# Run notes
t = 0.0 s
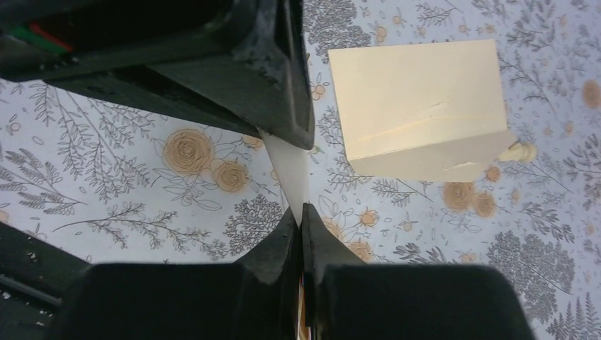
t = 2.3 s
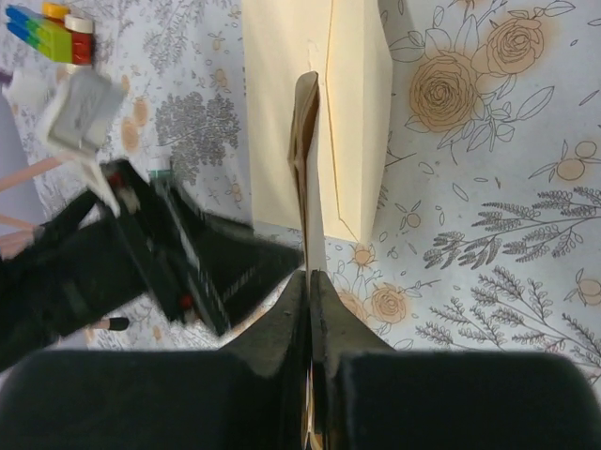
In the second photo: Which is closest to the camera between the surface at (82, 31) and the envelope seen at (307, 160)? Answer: envelope seen at (307, 160)
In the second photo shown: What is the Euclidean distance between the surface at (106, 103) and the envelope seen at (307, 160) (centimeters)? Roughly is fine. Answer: 15
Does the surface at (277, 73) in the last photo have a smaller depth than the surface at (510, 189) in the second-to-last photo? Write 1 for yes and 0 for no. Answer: 1
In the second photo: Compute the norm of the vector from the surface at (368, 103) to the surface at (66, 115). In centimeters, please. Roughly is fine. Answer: 17
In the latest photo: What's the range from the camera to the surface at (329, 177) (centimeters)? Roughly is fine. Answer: 29
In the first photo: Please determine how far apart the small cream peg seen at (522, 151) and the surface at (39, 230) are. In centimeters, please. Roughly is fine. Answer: 48
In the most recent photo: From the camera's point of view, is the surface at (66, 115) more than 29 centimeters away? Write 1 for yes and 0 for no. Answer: 0
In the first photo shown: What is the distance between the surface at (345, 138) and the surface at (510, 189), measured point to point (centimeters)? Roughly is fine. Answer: 23
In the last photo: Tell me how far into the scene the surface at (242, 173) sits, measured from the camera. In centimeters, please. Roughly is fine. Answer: 35
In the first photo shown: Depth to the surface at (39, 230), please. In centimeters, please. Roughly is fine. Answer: 23
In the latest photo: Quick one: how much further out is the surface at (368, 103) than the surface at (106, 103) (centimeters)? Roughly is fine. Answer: 4
